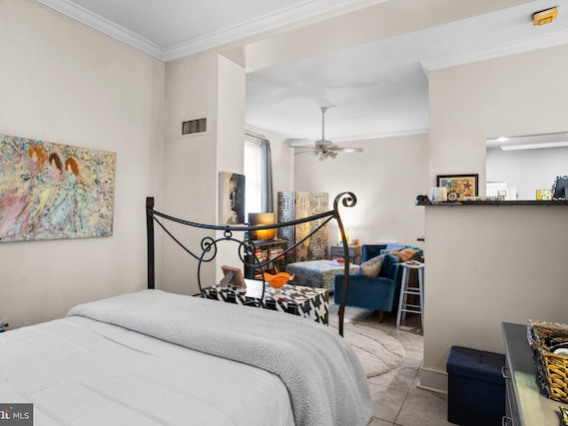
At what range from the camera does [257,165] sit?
7.06m

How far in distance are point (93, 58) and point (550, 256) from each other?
144 inches

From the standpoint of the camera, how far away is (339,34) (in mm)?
2889

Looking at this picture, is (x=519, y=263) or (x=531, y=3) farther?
(x=531, y=3)

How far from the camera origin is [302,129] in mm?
6950

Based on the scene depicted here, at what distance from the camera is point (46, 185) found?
2.58 meters

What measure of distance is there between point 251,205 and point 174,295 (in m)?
4.84

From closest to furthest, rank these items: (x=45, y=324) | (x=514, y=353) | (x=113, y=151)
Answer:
1. (x=514, y=353)
2. (x=45, y=324)
3. (x=113, y=151)

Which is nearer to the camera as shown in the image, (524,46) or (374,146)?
(524,46)

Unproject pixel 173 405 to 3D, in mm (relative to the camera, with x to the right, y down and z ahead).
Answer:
(-328, 570, 1049)

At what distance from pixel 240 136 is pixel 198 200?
2.49ft

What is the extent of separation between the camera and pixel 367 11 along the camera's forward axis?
2561 millimetres

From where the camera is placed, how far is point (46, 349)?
4.84 feet

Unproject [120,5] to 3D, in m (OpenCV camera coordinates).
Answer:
(-1.27, -1.61, 2.75)

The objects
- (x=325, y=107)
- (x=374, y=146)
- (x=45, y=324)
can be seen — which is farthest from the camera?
(x=374, y=146)

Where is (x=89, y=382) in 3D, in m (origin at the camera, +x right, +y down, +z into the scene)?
(-0.66, 0.58, 1.21)

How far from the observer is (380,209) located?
7.23m

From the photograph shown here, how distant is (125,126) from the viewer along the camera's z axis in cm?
320

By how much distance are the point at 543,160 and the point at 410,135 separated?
3.54m

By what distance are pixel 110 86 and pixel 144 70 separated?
0.43m

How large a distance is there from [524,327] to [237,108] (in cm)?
287

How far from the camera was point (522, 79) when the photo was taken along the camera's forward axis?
11.2 feet

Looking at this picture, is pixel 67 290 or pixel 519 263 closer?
pixel 519 263
